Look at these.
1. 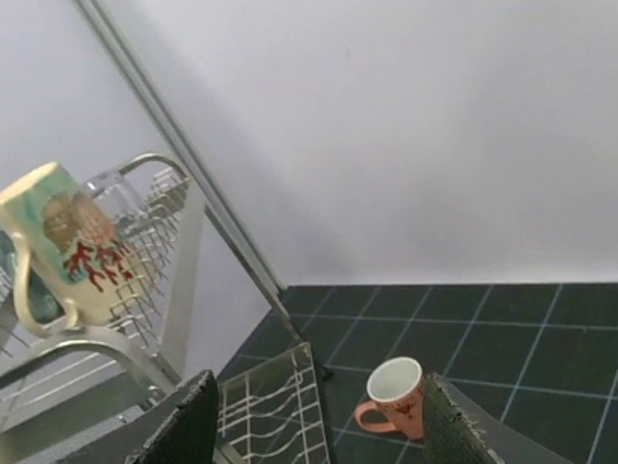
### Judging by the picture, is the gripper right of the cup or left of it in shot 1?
right

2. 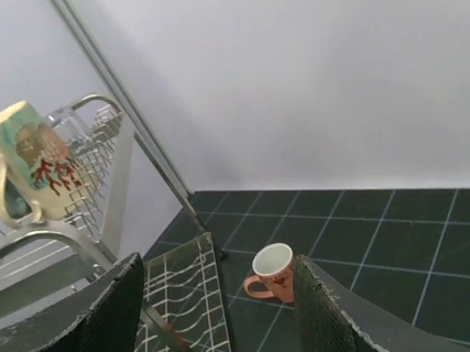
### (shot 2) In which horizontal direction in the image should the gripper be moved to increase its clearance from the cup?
right

